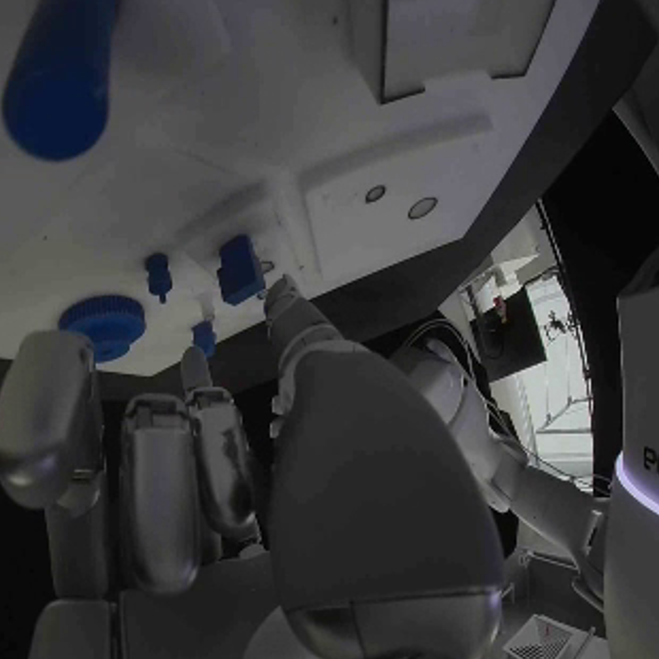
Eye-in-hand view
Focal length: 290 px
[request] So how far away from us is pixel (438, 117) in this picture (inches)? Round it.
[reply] 5
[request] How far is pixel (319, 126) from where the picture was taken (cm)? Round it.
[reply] 12
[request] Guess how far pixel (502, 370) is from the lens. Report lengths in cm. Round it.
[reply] 152
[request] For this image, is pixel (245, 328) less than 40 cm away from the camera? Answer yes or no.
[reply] Yes
